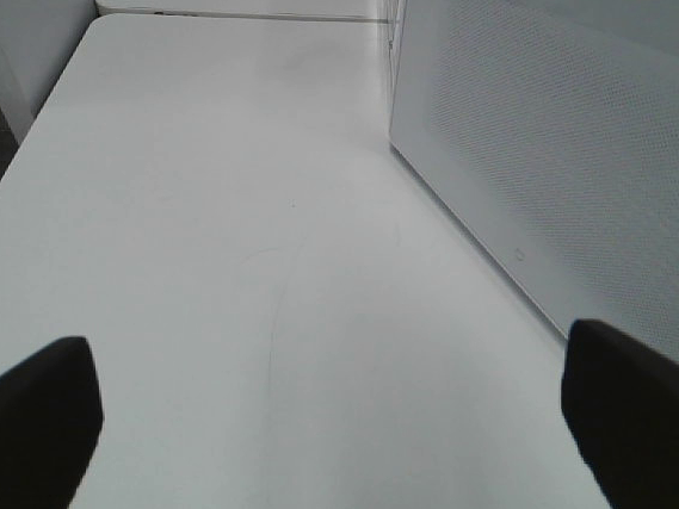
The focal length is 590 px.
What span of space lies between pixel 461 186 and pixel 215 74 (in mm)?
311

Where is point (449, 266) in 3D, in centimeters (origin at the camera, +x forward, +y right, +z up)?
(45.4, 8.4, -0.9)

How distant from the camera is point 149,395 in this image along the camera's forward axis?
0.379 m

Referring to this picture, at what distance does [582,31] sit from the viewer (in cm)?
30.6

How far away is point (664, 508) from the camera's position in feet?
0.304

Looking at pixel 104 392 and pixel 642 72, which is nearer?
pixel 642 72

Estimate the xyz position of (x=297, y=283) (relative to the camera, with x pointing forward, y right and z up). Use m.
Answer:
(0.440, -0.031, -0.021)

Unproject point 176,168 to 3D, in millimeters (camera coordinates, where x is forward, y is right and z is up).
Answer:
(524, -146, 77)

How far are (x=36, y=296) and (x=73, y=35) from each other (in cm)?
37.5

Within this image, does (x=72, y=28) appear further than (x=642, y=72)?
Yes

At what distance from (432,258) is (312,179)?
0.433ft

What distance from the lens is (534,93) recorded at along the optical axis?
0.354m

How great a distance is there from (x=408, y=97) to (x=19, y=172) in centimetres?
34.5

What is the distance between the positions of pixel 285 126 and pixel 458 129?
19.3 centimetres

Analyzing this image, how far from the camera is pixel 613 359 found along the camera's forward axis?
104 mm

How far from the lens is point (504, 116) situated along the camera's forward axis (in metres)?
0.386

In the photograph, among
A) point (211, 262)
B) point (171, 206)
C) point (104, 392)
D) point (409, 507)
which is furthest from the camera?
point (171, 206)

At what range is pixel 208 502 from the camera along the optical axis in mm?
337

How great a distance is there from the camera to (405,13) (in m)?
0.451

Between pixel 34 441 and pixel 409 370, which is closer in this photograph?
pixel 34 441

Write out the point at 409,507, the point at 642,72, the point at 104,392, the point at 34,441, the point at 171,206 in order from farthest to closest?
the point at 171,206 → the point at 104,392 → the point at 409,507 → the point at 642,72 → the point at 34,441

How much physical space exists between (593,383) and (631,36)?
0.232 meters

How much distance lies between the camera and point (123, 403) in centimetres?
37.5
